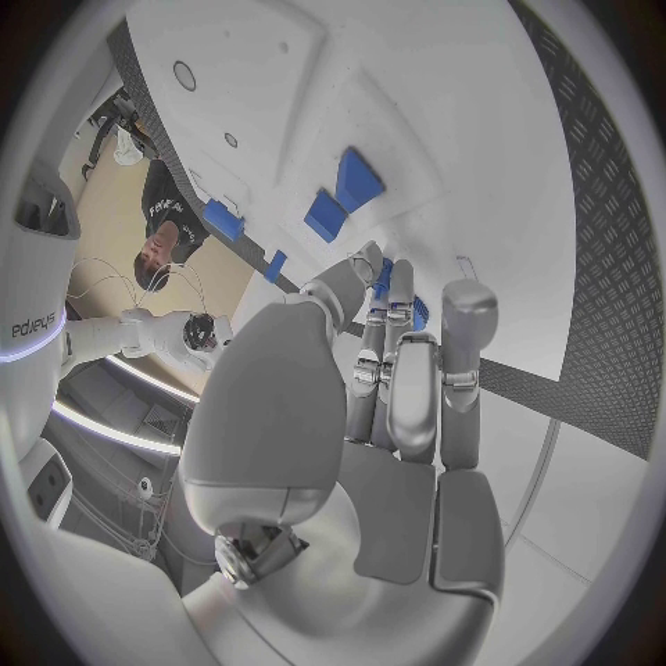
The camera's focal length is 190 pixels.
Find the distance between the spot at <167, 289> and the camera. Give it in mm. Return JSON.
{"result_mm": 1438}

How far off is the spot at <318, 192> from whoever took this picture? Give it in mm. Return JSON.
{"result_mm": 103}

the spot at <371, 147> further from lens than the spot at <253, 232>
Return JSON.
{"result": false}

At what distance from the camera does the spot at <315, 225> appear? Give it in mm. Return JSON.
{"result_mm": 105}

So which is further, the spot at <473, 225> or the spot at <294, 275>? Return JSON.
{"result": "spot at <294, 275>"}

